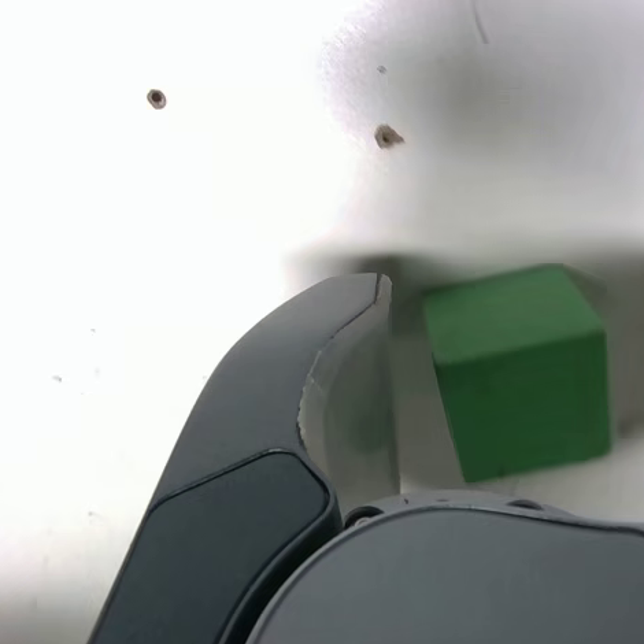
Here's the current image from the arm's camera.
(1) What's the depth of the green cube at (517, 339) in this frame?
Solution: The depth is 12.7cm.
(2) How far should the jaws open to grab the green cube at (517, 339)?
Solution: Approximately 4.0cm.
